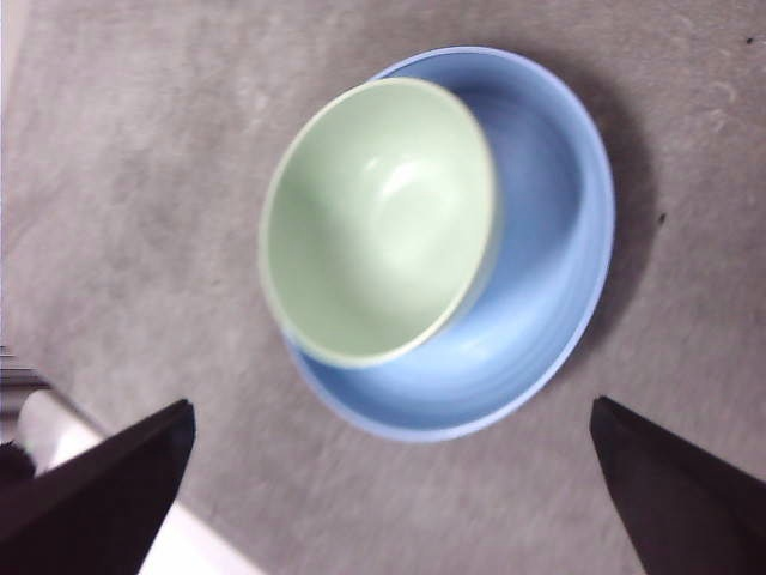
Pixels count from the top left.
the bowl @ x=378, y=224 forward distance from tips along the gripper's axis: 20.8 cm
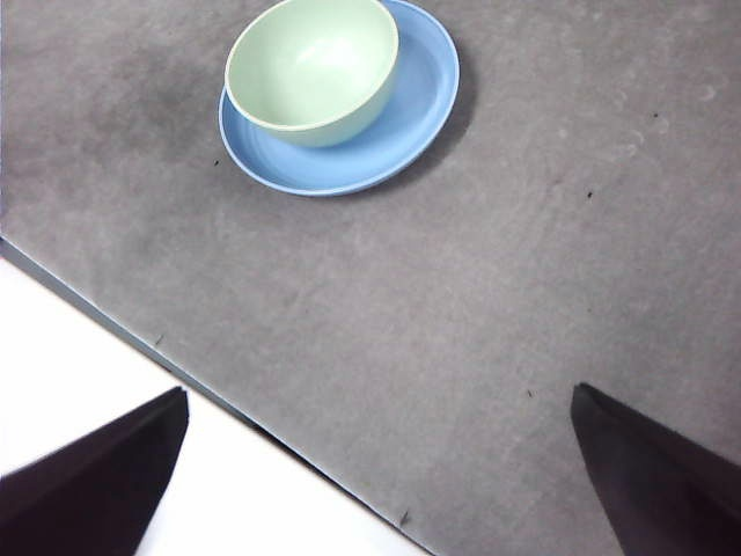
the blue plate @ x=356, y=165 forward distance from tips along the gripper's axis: 30.9 cm
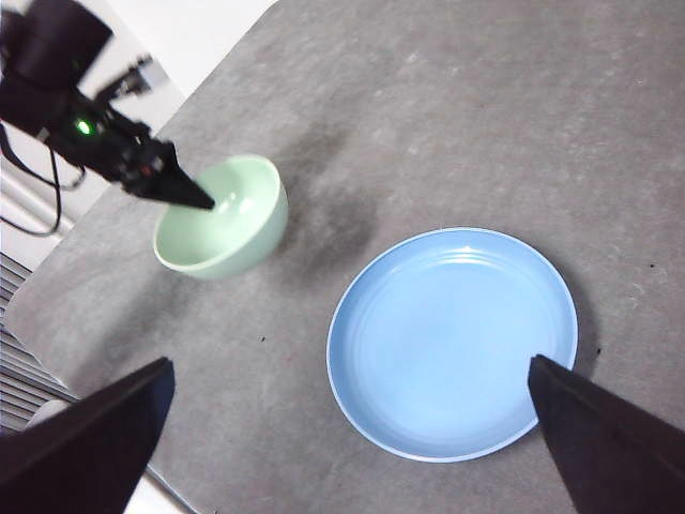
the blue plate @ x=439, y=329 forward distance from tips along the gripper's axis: 25.1 cm
